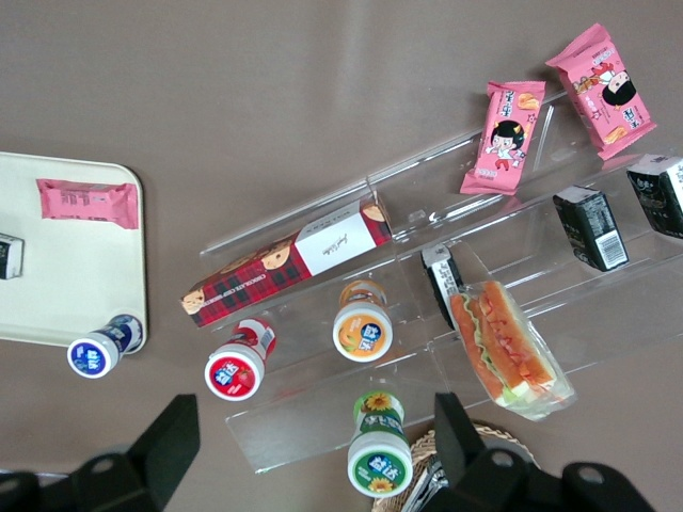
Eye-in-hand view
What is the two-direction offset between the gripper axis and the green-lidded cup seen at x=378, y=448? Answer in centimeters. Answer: Right by 3.5 cm / down by 12.8 cm.
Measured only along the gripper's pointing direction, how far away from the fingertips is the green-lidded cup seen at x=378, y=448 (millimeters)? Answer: 169 mm.
